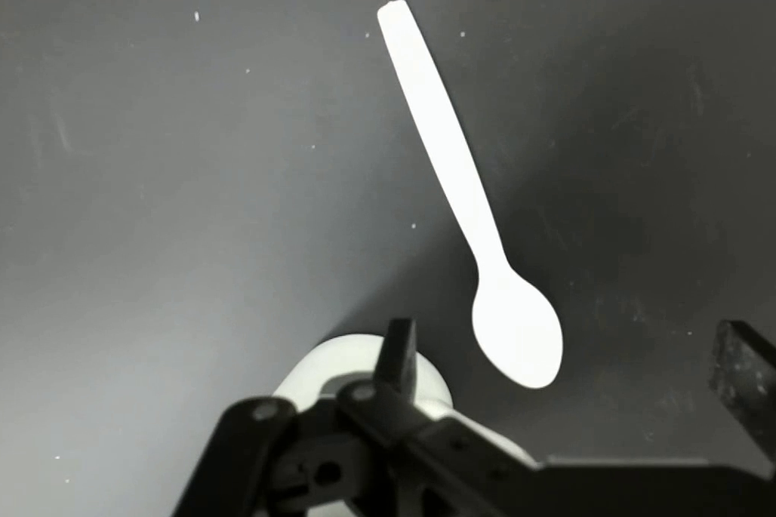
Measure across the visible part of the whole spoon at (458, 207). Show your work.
Real size ≈ 12.6 cm
Edge pixels: (398, 81), (545, 386)
Size in pixels = √((545 − 398)² + (386 − 81)²) = 339 px
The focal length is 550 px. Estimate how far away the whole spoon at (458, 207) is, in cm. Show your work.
Distance = focal length × real size ÷ size in pixels = 550 × 12.6 ÷ 339 = 20.4 cm
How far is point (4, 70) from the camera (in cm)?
19.2
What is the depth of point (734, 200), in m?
0.184
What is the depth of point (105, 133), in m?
0.198
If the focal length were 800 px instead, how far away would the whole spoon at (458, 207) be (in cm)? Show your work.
Distance = focal length × real size ÷ size in pixels = 800 × 12.6 ÷ 339 = 29.7 cm
